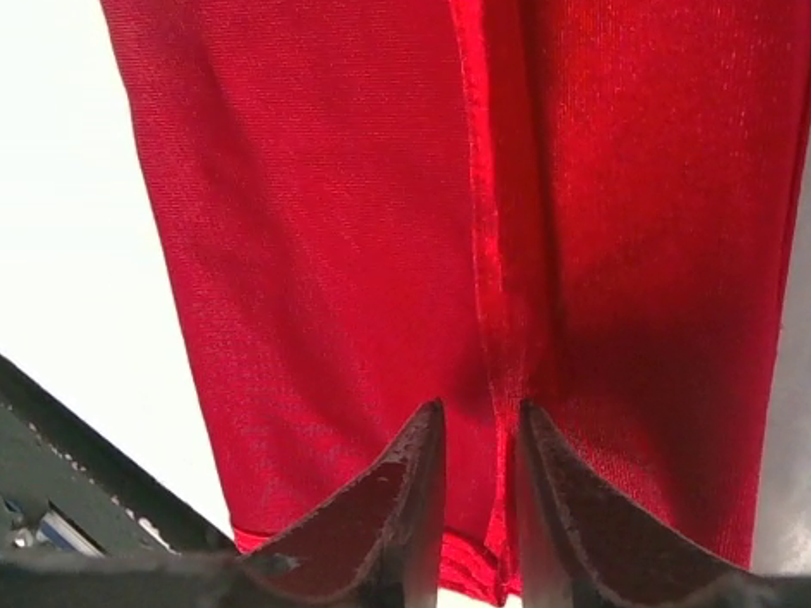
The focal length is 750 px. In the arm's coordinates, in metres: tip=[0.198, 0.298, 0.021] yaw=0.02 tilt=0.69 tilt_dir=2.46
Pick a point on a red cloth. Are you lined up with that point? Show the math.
Red cloth: at (469, 109)
Spot straight below the gripper: (489, 409)
Gap right in the image ≈ -0.004 m
Gap up in the image ≈ 0.060 m
Image right, in the arm's axes = (cos(yaw), sin(yaw)) = (cos(0.02), sin(0.02)) = (1.000, 0.020)
Image up, in the arm's axes = (-sin(yaw), cos(yaw)) = (-0.020, 1.000)
Move = gap right × image right + gap up × image up = -0.004 × (1.000, 0.020) + 0.060 × (-0.020, 1.000) = (-0.005, 0.060) m
Goal = tip + move = (0.198, 0.298) + (-0.005, 0.060) = (0.193, 0.358) m
Distance to move = √((-0.005)² + 0.060²) = 0.060 m
Lined up (within 0.02 m)? 0.060 ≥ 0.02, so no
